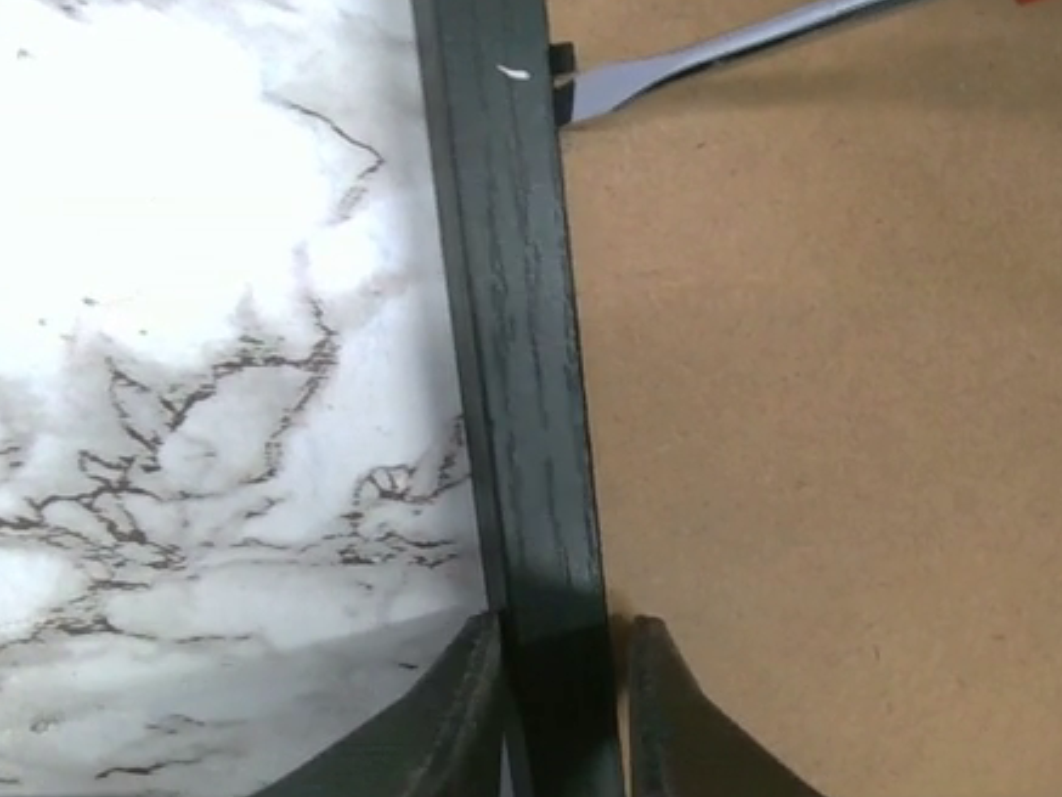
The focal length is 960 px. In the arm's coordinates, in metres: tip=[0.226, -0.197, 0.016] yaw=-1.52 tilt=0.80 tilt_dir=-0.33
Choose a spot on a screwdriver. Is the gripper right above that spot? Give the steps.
Screwdriver: at (599, 93)
Where the gripper would land: (567, 640)
Offset right in the image ~ 0.006 m
Offset up in the image ~ 0.082 m
Image right, in the arm's axes = (cos(yaw), sin(yaw)) = (cos(-1.52), sin(-1.52)) = (0.051, -0.999)
Image up, in the arm's axes = (-sin(yaw), cos(yaw)) = (0.999, 0.051)
Move = offset right * image right + offset up * image up = 0.006 * (0.051, -0.999) + 0.082 * (0.999, 0.051) = (0.082, -0.002) m
New position = tip + move = (0.226, -0.197) + (0.082, -0.002) = (0.308, -0.199) m
Length of the move = sqrt(0.082**2 + (-0.002)**2) = 0.082 m
Lined up (within 0.02 m)? 0.082 >= 0.02, so no
